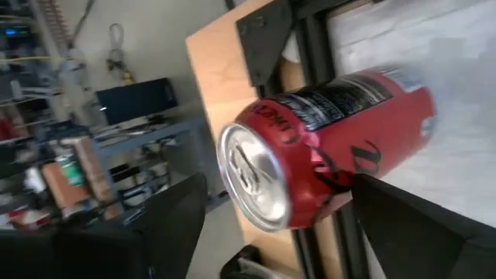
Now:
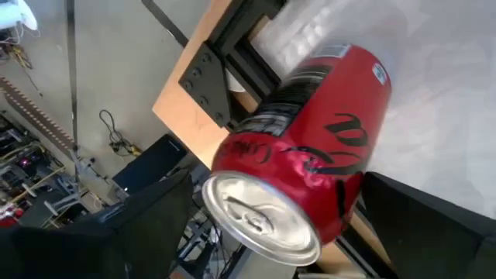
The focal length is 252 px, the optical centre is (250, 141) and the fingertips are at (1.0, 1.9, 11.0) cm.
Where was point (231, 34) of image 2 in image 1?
[317, 0]
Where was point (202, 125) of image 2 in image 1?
[228, 78]
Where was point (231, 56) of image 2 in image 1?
[306, 21]
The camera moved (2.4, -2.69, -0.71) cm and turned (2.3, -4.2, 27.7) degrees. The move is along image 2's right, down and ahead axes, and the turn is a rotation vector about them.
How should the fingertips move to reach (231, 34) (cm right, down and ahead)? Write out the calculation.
Match in image 1: (317, 0)
Lens distortion: small
Without the rotation = (317, 0) rotated by (-2.3, 4.2, -27.7) degrees = (264, -8)
Shift in y = -8 - 34 = -42 px
Pixels from centre = -8 - 141 = -149 px
Depth = (focal length · move down - pixels from centre · move ahead) / shift = (252 · (-2.69) - (-149) · (-0.71)) / (-42) = (-677.88 - 105.79) / (-42) = -783.67 / (-42) = 18.7 cm
Right of the camera = (x - centre x) · depth / focal length = (231 - 250) · 18.7 / 252 = -1.4 cm
Down from the camera = (y - centre y) · depth / focal length = (34 - 141) · 18.7 / 252 = -7.9 cm
Offset = (right, down, depth) - fingertips = (-1.4, -7.9, 18.7) - (1.0, 1.9, 11.0) = (-2.4, -9.8, 7.7) cm
Is that point where the fingertips would close? no
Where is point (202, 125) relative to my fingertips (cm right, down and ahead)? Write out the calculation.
Match in image 1: (228, 78)
Lens distortion: small
Without the rotation = (228, 78) rotated by (-2.3, 4.2, -27.7) degrees = (222, 101)
Shift in y = 101 - 125 = -24 px
Pixels from centre = 101 - 141 = -40 px
Depth = (focal length · move down - pixels from centre · move ahead) / shift = (252 · (-2.69) - (-40) · (-0.71)) / (-24) = (-677.88 - 28.4) / (-24) = -706.28 / (-24) = 29.4 cm
Right of the camera = (x - centre x) · depth / focal length = (202 - 250) · 29.4 / 252 = -5.6 cm
Down from the camera = (y - centre y) · depth / focal length = (125 - 141) · 29.4 / 252 = -1.9 cm
Offset = (right, down, depth) - fingertips = (-5.6, -1.9, 29.4) - (1.0, 1.9, 11.0) = (-6.6, -3.8, 18.4) cm
Is that point where the fingertips would close? no
